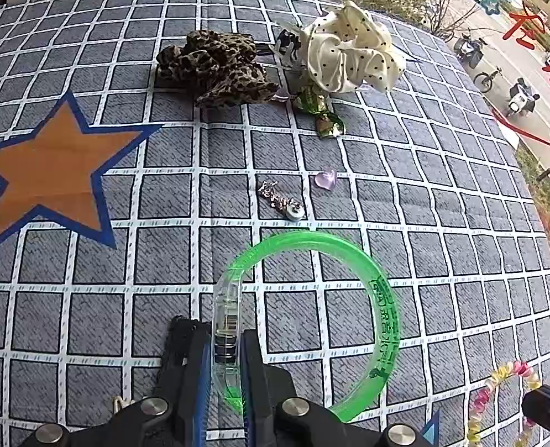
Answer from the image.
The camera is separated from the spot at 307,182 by 9.9 inches.
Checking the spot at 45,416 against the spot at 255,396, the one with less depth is the spot at 255,396.
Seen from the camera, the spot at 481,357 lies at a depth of 8.9 inches.
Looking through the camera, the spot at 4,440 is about 4.8 inches away.
